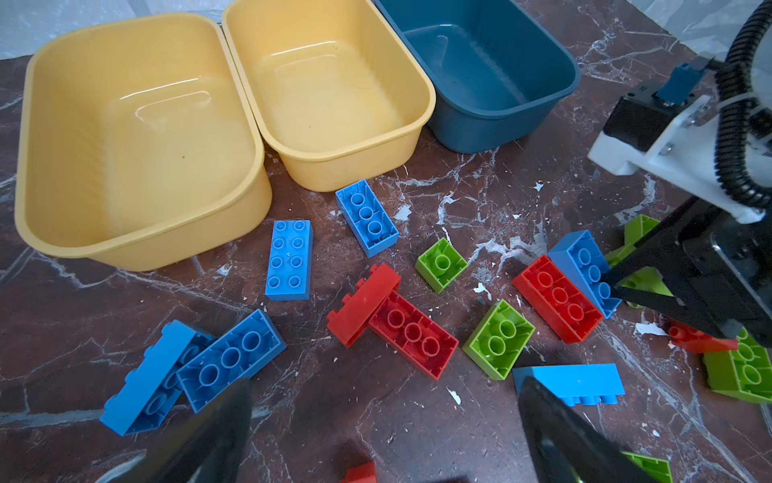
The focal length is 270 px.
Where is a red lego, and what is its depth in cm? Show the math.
Location: (561, 304)
Endpoints: (541, 316), (574, 285)
Apparent span = √((574 − 541)² + (316 − 285)²) = 45 px
True span ≈ 3.7 cm
Depth = focal length × true span ÷ apparent span = 270 × 3.7 ÷ 45 = 22.2 cm
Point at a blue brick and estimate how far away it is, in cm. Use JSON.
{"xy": [138, 408], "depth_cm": 17.0}
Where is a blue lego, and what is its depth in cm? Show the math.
Location: (374, 228)
Endpoints: (349, 185), (385, 248)
Apparent span = √((385 − 349)² + (248 − 185)²) = 73 px
True span ≈ 6.9 cm
Depth = focal length × true span ÷ apparent span = 270 × 6.9 ÷ 73 = 25.5 cm
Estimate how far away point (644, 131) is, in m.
0.17
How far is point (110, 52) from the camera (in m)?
0.28
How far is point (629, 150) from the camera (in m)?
0.18
